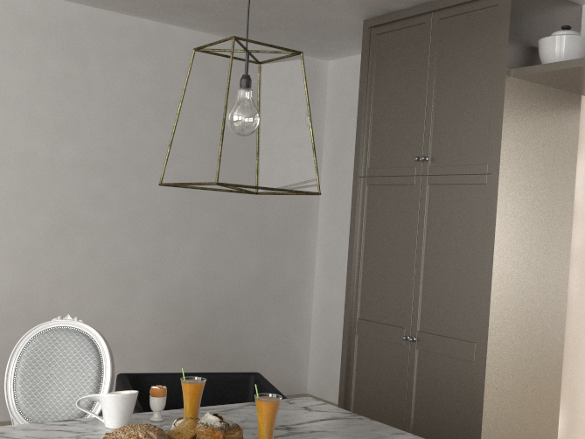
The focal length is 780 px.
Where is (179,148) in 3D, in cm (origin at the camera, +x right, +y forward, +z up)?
(-71, 489, 45)

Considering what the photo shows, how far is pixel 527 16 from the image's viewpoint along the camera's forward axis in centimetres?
360

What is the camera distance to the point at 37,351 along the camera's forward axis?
2606 millimetres

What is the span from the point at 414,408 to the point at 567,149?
1.51 meters

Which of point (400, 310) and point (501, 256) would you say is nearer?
point (501, 256)

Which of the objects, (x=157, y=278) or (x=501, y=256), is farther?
(x=157, y=278)

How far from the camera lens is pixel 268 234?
208 inches

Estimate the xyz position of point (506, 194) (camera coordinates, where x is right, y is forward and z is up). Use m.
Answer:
(0.99, 3.56, 0.11)

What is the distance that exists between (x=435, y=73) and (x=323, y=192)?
5.67 feet

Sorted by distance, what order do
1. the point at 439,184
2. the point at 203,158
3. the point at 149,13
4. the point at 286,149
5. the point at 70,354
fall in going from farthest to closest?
the point at 203,158 → the point at 149,13 → the point at 439,184 → the point at 70,354 → the point at 286,149

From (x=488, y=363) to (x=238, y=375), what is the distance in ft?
3.97

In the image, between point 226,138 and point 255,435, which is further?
point 226,138

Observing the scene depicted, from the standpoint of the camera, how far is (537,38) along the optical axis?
12.0 feet

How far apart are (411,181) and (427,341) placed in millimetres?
828

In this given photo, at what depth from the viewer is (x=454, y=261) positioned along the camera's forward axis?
376cm

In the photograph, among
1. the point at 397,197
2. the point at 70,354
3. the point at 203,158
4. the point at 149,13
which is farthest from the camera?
the point at 203,158

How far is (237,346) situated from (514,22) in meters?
2.76

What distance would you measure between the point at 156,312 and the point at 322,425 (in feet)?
8.67

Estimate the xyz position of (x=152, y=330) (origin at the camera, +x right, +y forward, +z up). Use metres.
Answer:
(-0.87, 4.81, -0.69)

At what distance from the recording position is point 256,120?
199cm

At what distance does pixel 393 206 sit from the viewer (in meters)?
4.14

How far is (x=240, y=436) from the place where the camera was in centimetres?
195

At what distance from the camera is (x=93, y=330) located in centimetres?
264
